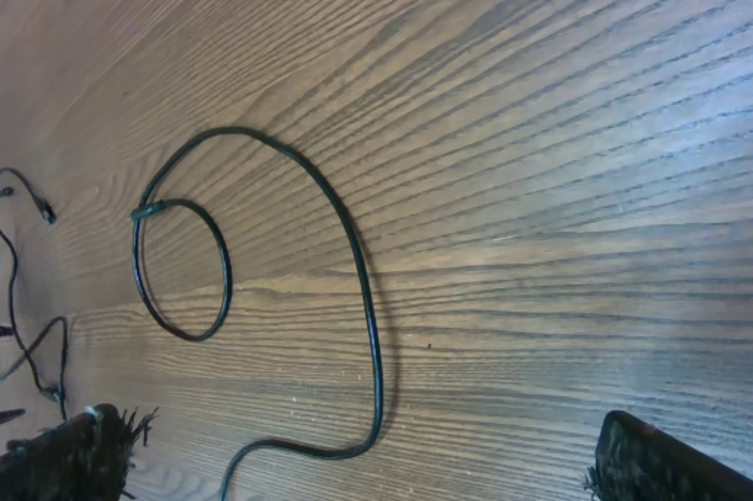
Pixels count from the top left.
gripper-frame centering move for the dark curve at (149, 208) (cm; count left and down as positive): +19.0, +5.5
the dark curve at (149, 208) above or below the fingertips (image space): above
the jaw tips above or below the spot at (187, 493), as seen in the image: above
